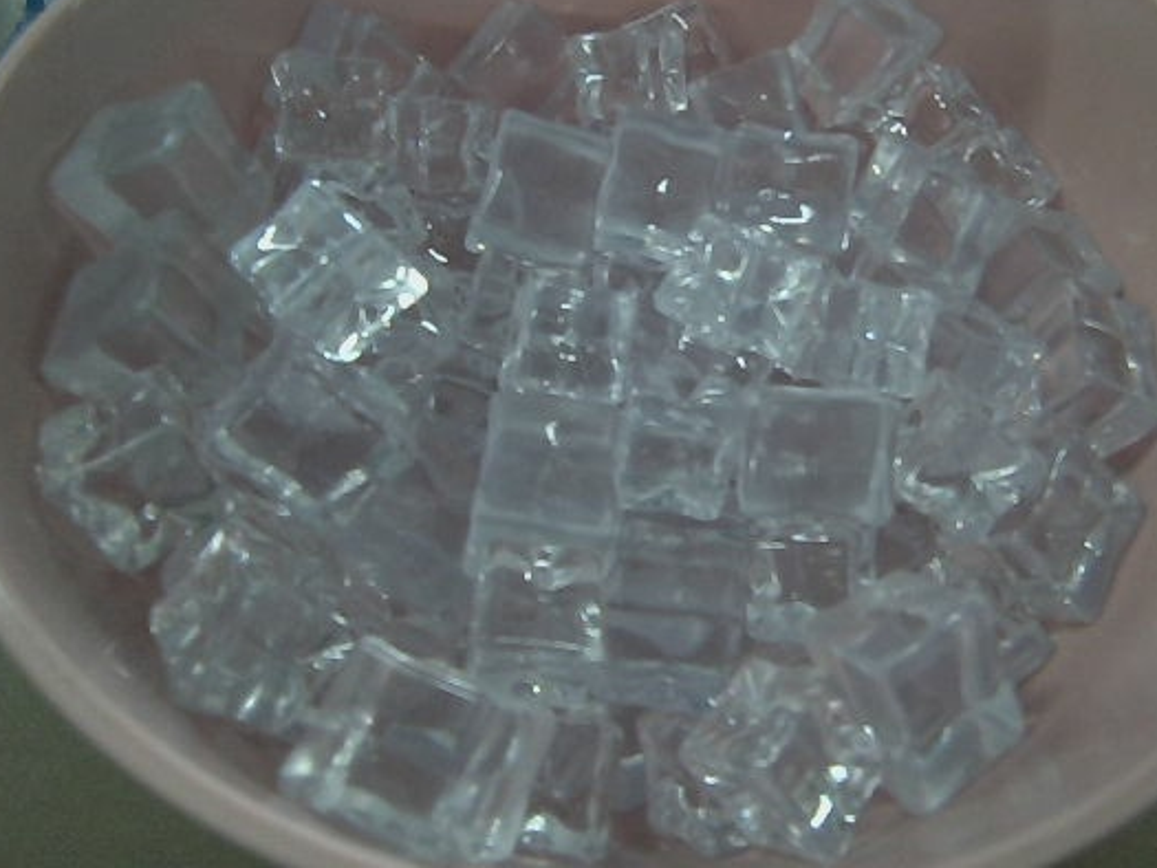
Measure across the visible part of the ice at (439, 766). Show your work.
True size ≈ 2.9 cm
Edges: (314, 709), (525, 805)
Size in pixels = √((525 - 314)² + (805 - 709)²) = 232 px
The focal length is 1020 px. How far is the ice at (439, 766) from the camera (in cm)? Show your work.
Depth = focal length × true size / size in pixels = 1020 × 2.9 / 232 = 12.8 cm
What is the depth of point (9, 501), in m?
0.123
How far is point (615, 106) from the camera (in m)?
0.205
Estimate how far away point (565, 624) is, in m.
0.148
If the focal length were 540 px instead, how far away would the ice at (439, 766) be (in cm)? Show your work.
Depth = focal length × true size / size in pixels = 540 × 2.9 / 232 = 6.8 cm
